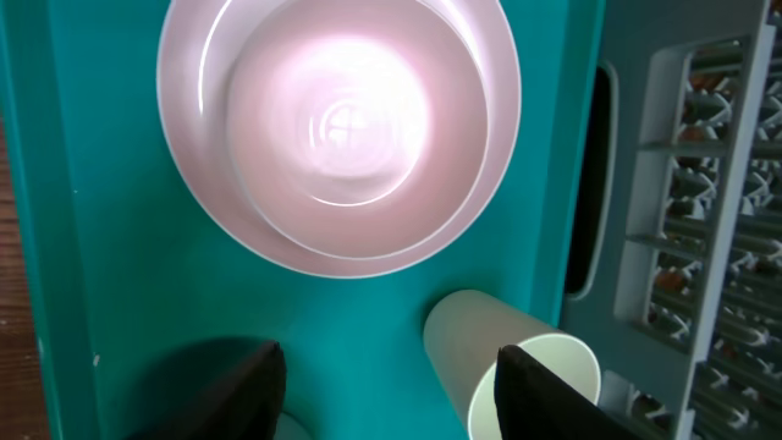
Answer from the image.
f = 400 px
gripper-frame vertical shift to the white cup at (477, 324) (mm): 75 down
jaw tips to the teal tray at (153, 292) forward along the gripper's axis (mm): 103
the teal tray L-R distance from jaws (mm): 128 to the left
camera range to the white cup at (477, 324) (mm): 219
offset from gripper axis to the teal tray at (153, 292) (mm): 128 to the left, 56 down
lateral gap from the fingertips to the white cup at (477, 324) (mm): 47 to the right
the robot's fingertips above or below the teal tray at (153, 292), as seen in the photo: below
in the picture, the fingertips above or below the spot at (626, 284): below
